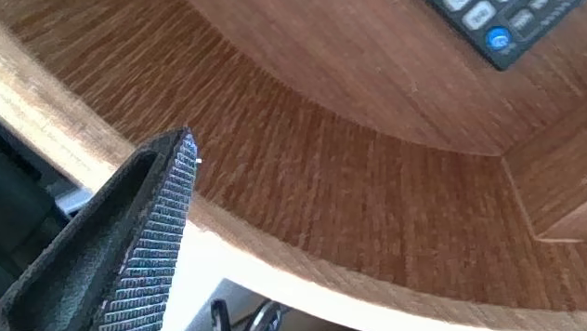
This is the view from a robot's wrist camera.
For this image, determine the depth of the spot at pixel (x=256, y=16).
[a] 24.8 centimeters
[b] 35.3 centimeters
a
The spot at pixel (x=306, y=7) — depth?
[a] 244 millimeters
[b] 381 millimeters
a
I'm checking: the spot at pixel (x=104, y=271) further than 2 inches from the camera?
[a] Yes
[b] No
a
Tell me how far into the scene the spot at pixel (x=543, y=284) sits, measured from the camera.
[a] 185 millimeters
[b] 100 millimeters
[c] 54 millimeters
a
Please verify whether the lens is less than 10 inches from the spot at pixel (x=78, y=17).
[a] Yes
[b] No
a
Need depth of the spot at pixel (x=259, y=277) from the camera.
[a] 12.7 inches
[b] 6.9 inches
b
